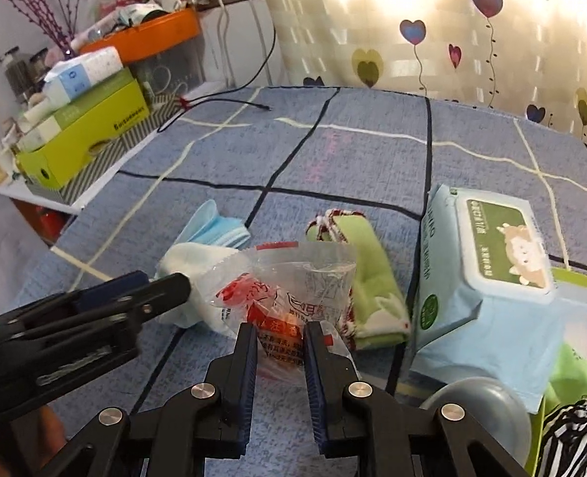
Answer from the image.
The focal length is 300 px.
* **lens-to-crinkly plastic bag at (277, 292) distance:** 12.8 cm
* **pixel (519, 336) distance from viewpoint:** 12.8 cm
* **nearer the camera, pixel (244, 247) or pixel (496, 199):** pixel (496, 199)
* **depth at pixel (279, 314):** 12.2 cm
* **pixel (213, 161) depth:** 38.7 cm
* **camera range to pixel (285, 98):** 50.2 cm
